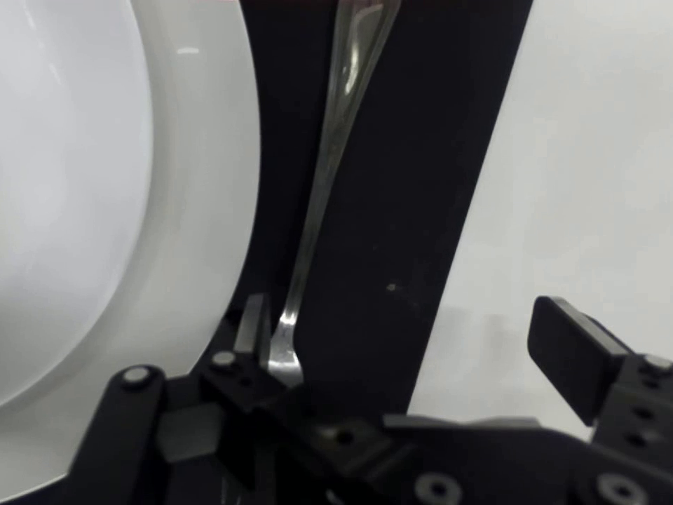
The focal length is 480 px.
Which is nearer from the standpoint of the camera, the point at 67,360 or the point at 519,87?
the point at 67,360

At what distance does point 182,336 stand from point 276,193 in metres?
0.055

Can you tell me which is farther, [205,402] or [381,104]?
[381,104]

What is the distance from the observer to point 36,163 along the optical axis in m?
0.129

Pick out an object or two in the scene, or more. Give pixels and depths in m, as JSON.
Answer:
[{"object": "smooth white tabletop", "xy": [620, 139], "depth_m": 0.170}, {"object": "dark mat", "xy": [395, 231], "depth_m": 0.169}, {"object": "smaller plate", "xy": [94, 139], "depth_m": 0.127}, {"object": "slender metal utensil", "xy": [321, 167], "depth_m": 0.158}]

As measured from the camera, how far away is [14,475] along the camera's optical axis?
14.9cm

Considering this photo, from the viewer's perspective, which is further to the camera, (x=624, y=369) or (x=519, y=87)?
(x=519, y=87)

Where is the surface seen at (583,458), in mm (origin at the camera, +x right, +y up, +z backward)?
(39, -33, -79)

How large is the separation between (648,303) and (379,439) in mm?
156

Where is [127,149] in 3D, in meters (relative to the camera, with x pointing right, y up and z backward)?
(-0.057, 0.028, -0.127)

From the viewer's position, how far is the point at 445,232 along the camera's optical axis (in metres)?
0.172

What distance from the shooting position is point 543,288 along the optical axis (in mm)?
184

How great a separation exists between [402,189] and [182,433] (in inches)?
4.08

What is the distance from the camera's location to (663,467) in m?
0.080

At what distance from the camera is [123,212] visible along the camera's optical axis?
12.9 centimetres

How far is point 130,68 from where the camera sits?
12.2 centimetres

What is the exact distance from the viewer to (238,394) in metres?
0.100

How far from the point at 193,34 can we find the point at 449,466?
11.5 centimetres
